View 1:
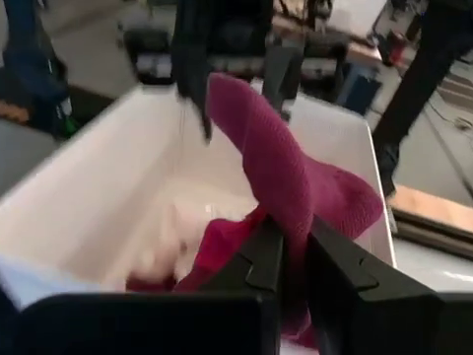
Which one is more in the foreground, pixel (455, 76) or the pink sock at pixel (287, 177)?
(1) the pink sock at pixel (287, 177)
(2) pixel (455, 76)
1
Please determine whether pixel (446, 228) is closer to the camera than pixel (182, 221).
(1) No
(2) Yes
1
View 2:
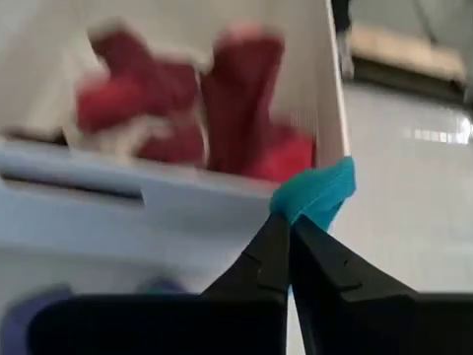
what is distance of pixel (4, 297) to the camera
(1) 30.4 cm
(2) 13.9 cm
1
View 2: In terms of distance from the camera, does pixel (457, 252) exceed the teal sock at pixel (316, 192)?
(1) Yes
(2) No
1
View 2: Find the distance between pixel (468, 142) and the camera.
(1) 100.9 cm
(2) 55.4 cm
2
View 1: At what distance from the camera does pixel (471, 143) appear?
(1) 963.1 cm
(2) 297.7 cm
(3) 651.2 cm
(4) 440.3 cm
2
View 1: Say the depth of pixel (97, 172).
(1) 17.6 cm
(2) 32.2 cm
2
